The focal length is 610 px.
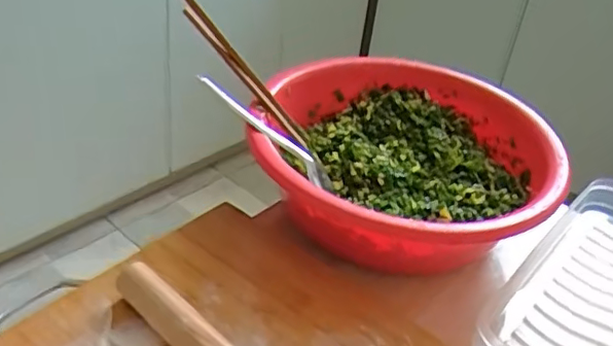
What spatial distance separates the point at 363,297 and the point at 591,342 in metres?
0.185

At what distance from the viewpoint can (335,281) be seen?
463 mm

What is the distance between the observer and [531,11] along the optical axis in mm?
1494

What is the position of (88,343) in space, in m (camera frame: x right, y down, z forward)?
(-0.140, 0.110, 0.393)

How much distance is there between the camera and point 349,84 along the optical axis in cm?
62.6

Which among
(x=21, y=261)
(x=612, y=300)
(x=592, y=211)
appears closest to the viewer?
(x=612, y=300)

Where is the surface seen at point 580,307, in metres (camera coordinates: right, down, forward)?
(0.225, 0.110, 0.501)

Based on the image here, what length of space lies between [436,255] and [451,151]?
148 mm

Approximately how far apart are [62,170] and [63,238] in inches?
5.85

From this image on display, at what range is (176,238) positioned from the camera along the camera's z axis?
1.593ft

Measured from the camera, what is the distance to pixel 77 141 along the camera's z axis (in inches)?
50.50

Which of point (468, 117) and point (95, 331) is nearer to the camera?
point (95, 331)

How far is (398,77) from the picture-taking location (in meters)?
0.639

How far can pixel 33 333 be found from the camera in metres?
0.402

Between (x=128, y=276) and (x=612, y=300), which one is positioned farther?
(x=612, y=300)

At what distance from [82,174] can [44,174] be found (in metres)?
0.077

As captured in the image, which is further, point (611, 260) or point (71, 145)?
point (71, 145)

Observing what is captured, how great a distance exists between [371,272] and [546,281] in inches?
6.06

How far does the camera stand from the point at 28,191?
4.171ft

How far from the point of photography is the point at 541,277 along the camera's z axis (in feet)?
1.691

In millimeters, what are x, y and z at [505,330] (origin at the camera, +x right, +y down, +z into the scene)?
(150, 118, 459)

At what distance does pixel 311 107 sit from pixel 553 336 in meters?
0.303

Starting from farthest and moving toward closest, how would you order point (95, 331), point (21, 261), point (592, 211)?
point (21, 261) > point (592, 211) > point (95, 331)
